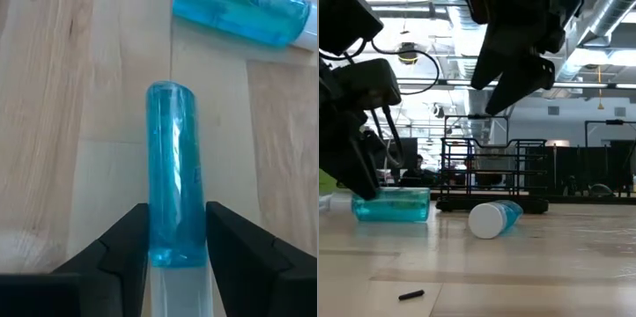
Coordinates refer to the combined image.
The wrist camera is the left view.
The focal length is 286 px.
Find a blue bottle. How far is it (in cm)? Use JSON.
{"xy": [176, 167], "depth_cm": 10.3}
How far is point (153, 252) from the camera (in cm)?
9.8
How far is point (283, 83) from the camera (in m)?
0.158
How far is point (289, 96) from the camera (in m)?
0.156
